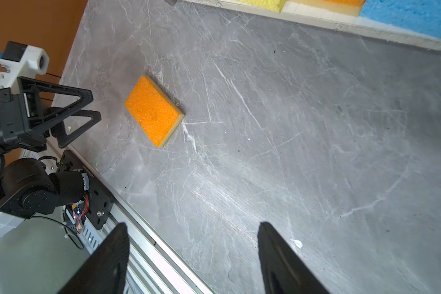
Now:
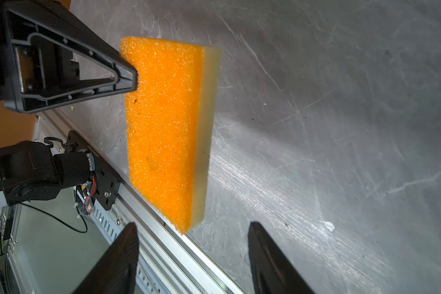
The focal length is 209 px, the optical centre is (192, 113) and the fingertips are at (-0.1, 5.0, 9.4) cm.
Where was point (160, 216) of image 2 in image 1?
[151, 235]
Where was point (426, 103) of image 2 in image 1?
[365, 148]
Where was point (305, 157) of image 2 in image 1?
[280, 185]
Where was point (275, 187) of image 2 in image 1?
[256, 210]
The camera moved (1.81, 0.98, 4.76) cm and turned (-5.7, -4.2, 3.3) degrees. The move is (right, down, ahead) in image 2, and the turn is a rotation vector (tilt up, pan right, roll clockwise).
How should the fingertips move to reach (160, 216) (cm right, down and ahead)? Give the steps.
Match in image 1: (151, 235)
Lens distortion: small
Without the rotation = (151, 235) rotated by (5.7, 4.2, -3.3) degrees = (174, 209)
Disparity in x = 174 - 160 = 14 px
Pixels from centre = 174 - 192 = -18 px
Depth = (focal length × move right - pixels from centre × move ahead) / disparity = (209 × 1.81 - (-18) × 4.76) / 14 = (378.29 - (-85.68)) / 14 = 463.97 / 14 = 33.1 cm
Right of the camera ≈ -5.1 cm
Down from the camera ≈ 15.3 cm
From the fingertips = (right, down, depth) - fingertips = (-5.1, 15.3, 33.1) - (-0.1, 5.0, 9.4) = (-5.0, 10.3, 23.7) cm
Between the fingers? no
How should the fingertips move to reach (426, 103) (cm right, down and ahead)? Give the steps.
Match in image 1: (365, 148)
Lens distortion: small
Without the rotation = (365, 148) rotated by (5.7, 4.2, -3.3) degrees = (392, 118)
Disparity in x = 392 - 426 = -34 px
Pixels from centre = 392 - 192 = 200 px
Depth = (focal length × move right - pixels from centre × move ahead) / disparity = (209 × 1.81 - 200 × 4.76) / (-34) = (378.29 - 952) / (-34) = -573.71 / (-34) = 16.9 cm
Right of the camera = (x - centre x) × depth / focal length = (426 - 192) × 16.9 / 209 = 18.9 cm
Down from the camera = (y - centre y) × depth / focal length = (103 - 113) × 16.9 / 209 = -0.8 cm
From the fingertips = (right, down, depth) - fingertips = (18.9, -0.8, 16.9) - (-0.1, 5.0, 9.4) = (19.0, -5.8, 7.5) cm
Between the fingers? no
